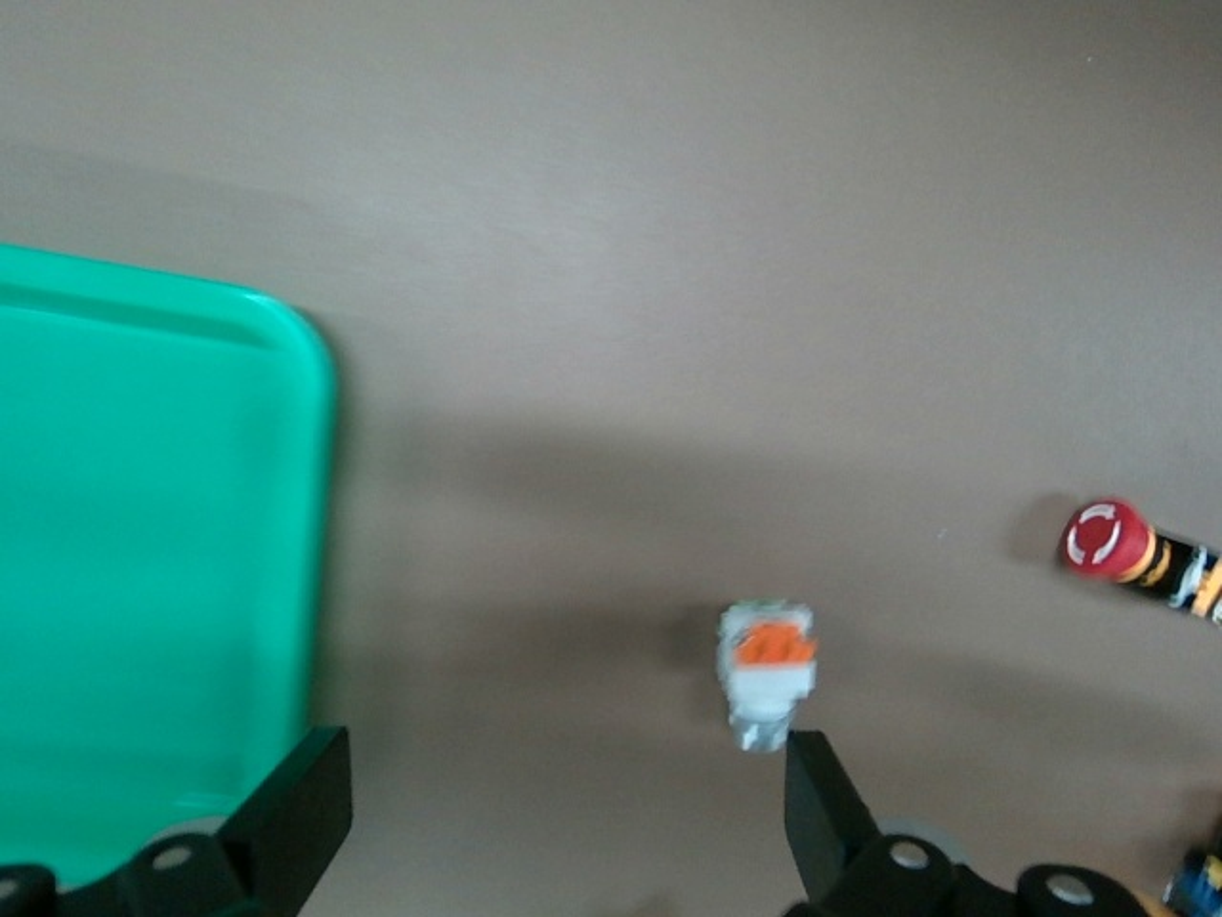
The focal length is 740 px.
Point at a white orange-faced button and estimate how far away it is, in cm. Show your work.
Pixel: (768, 671)
Opposite edges: (766, 602), (766, 751)
Span in pixels = 751 - 602 = 149 px
Physical span ≈ 7.4 cm
Distance = focal length · physical span / span in pixels = 740 · 7.4 / 149 = 36.8 cm
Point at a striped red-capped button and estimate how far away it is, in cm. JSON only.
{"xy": [1131, 549], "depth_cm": 34.7}
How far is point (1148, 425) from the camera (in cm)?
36.1
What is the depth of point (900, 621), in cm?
37.2
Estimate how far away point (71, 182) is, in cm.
30.3
